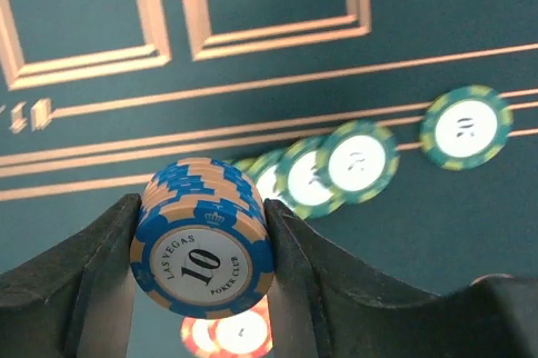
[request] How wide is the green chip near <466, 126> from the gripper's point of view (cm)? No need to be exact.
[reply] 4
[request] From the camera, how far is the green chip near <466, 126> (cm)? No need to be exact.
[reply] 20
